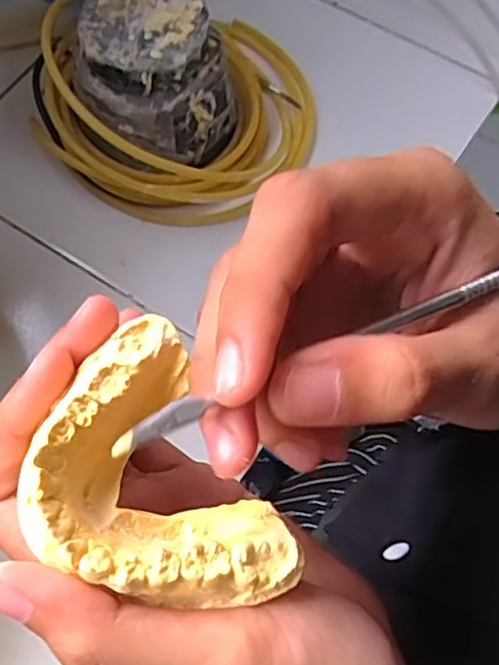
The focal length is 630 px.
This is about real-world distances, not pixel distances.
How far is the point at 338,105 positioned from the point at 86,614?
70.7 cm

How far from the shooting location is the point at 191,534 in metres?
0.15

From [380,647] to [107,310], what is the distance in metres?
0.11

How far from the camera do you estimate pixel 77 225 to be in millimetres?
560

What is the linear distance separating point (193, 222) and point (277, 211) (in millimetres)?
451

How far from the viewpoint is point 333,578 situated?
190 mm

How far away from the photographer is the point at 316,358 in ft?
0.45

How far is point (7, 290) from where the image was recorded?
1.769 feet

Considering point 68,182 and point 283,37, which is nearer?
point 68,182

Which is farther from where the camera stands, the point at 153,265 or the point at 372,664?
the point at 153,265

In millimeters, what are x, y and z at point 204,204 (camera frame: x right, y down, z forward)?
(-44, -107, 566)

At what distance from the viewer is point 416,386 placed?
138mm

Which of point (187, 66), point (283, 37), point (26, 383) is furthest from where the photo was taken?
point (283, 37)

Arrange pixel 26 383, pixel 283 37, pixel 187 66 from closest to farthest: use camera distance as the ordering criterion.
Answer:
1. pixel 26 383
2. pixel 187 66
3. pixel 283 37

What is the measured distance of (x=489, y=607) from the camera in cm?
21.7

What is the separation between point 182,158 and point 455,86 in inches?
12.06

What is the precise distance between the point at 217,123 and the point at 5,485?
484 mm

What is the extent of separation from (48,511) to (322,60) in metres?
0.71

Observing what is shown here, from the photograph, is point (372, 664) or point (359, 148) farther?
point (359, 148)

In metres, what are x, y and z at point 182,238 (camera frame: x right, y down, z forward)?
(-0.064, -0.080, 0.575)

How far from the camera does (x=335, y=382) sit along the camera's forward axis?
5.39 inches

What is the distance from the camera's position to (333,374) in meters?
0.14

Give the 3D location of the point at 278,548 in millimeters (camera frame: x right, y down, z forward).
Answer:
(6, 50, 144)
